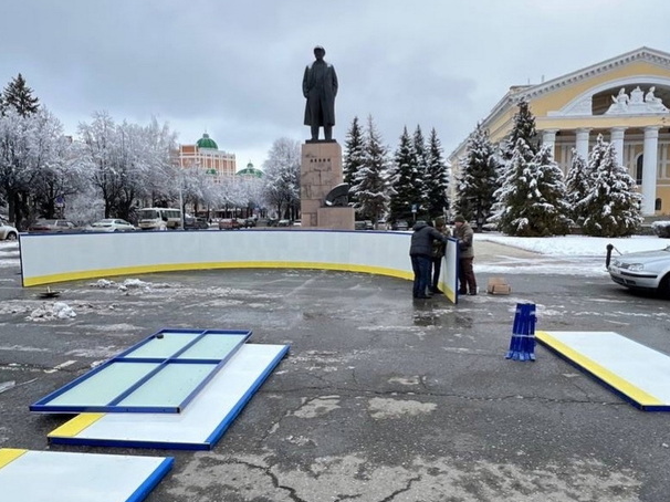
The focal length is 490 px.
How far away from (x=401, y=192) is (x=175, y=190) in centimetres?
2511

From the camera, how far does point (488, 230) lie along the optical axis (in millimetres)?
48670

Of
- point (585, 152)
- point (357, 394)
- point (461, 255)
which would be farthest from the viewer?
point (585, 152)

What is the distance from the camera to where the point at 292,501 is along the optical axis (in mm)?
3124

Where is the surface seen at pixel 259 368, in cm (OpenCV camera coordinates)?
(-88, 137, 572)

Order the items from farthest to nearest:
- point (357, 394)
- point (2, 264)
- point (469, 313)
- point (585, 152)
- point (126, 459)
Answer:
point (585, 152), point (2, 264), point (469, 313), point (357, 394), point (126, 459)

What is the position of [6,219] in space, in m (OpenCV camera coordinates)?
(-31.83, -3.05, 47.90)

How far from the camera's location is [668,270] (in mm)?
10329

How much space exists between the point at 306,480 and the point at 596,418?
9.02 feet

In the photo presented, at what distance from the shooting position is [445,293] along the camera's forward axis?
11.1 m

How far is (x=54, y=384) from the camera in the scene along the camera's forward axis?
17.8 ft

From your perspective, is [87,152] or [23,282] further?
[87,152]

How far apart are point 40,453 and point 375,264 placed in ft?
40.4

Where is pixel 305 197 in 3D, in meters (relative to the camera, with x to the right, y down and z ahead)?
(-1.21, -2.24, 20.48)

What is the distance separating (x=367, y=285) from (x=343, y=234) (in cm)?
408

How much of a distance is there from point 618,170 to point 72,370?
3630 centimetres

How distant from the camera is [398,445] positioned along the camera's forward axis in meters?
3.89

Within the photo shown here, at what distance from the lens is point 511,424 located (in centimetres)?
427

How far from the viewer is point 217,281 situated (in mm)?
13921

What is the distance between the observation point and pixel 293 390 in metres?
5.13

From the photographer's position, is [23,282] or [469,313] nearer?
[469,313]

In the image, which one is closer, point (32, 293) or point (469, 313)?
point (469, 313)

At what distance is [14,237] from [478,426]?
35.1 meters
